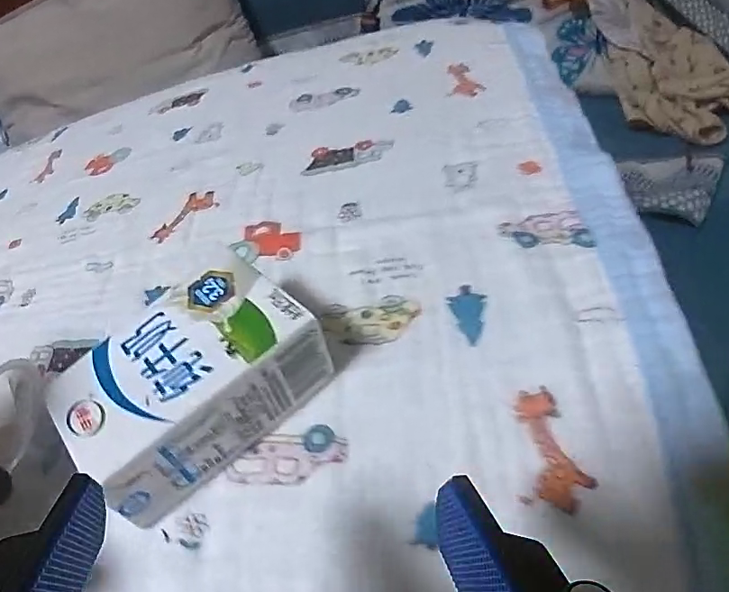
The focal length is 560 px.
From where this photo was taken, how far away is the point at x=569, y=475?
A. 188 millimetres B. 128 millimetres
A
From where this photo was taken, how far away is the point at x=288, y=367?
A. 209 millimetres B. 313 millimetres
A
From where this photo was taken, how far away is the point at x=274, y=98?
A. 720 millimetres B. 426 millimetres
B
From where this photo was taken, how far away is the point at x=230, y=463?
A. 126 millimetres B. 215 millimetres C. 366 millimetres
B
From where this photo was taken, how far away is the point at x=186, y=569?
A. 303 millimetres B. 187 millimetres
B
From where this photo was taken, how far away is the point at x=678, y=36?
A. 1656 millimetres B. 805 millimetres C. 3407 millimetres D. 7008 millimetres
B
